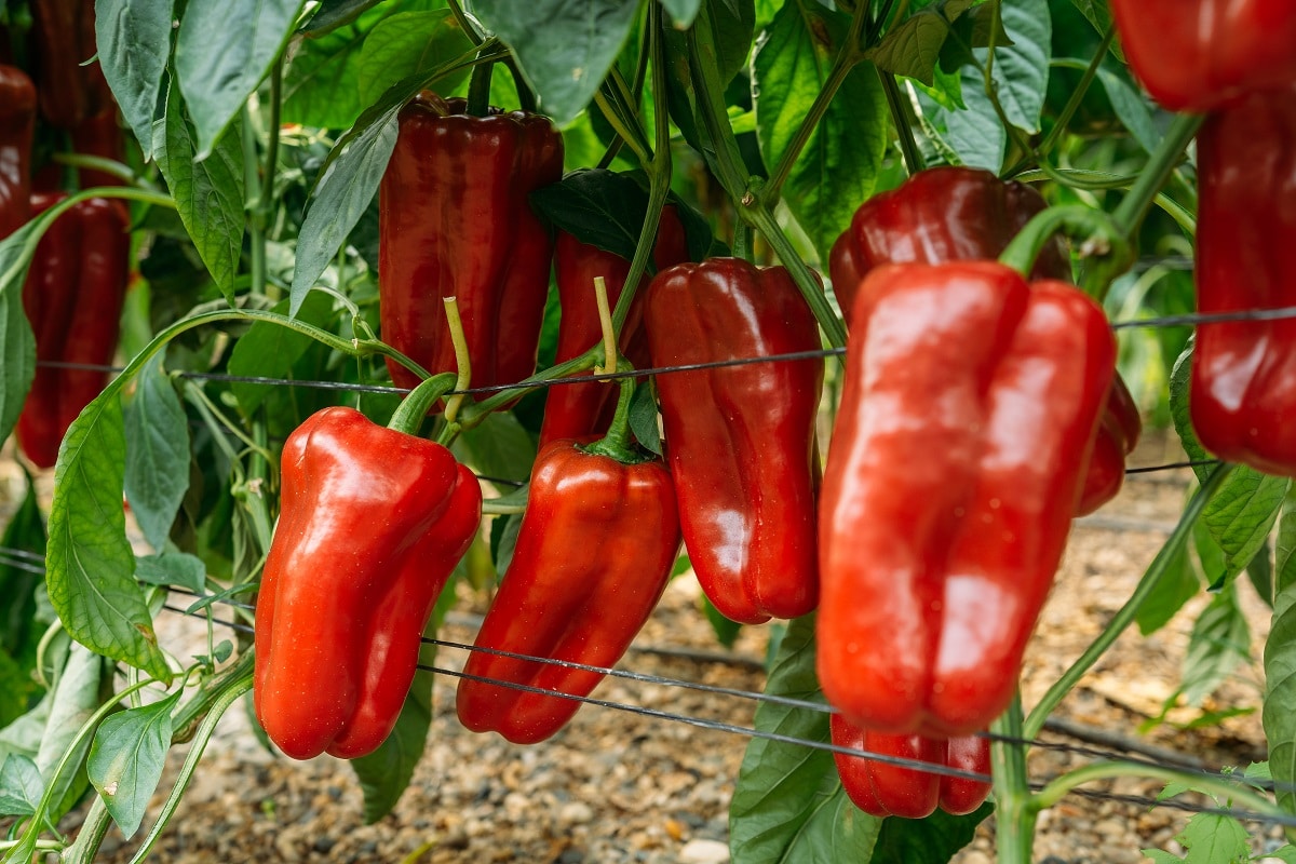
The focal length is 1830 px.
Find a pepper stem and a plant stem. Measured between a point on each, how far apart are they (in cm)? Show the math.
Pepper stem: at (459, 358), depth ≈ 74.7 cm
Plant stem: at (1129, 605), depth ≈ 61.5 cm
Gap across the image ≈ 25.5 cm
Depth gap = 74.7 - 61.5 = 13.2 cm
Straight-line distance = √(gap across the image² + depth gap²) = √(25.5² + 13.2²) = 28.7 cm
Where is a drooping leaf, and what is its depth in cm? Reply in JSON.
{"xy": [131, 759], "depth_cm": 77.2}
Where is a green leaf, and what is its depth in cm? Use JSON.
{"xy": [97, 544], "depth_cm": 81.4}
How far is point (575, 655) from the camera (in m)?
0.774
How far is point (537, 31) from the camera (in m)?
0.584
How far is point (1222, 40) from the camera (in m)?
0.536
